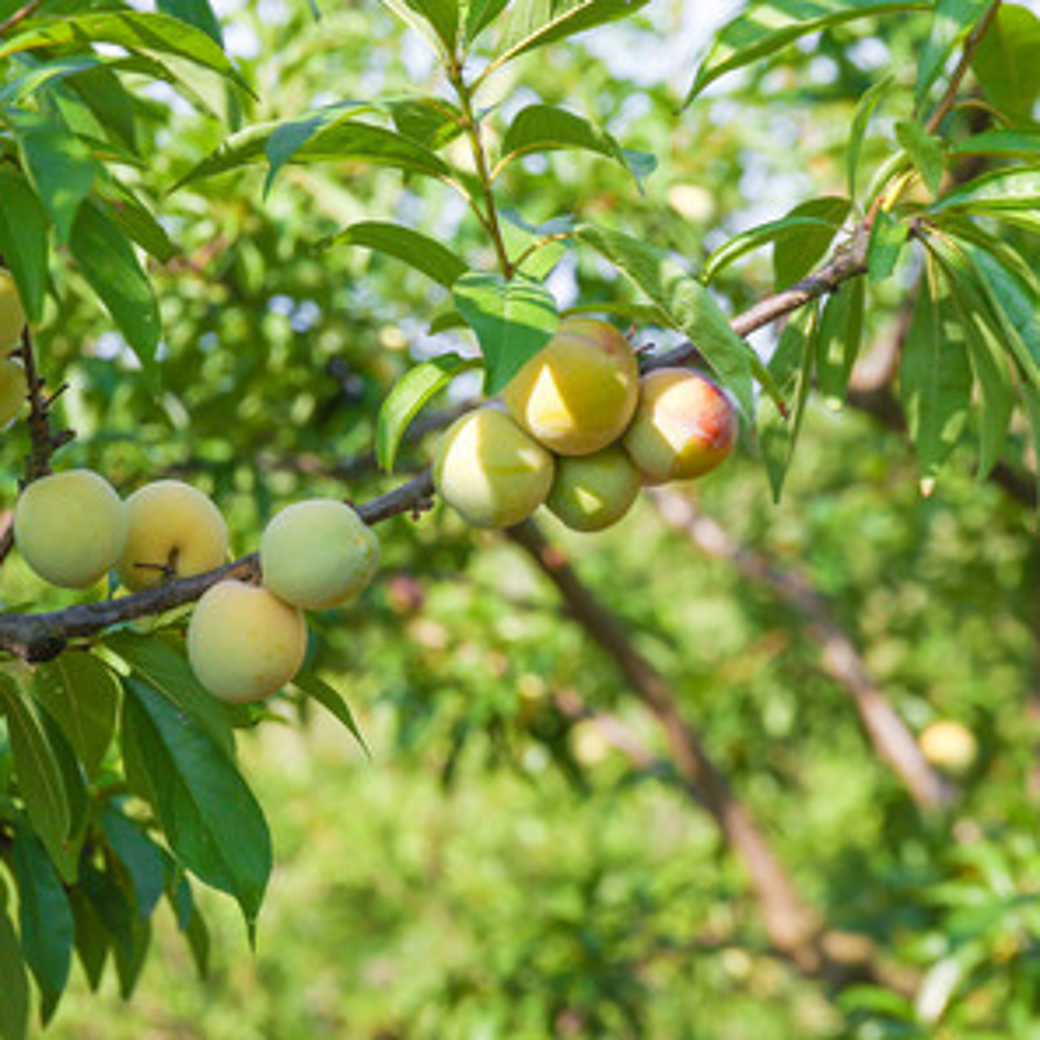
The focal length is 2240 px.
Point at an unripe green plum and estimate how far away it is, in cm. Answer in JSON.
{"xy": [576, 390], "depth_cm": 70.8}
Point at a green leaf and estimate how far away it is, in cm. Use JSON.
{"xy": [320, 148], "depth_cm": 71.4}
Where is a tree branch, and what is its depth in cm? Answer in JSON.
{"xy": [187, 590], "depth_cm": 72.5}
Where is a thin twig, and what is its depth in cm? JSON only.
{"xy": [33, 470], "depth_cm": 74.7}
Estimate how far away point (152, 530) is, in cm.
76.7
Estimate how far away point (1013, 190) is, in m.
0.752
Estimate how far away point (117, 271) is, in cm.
71.1
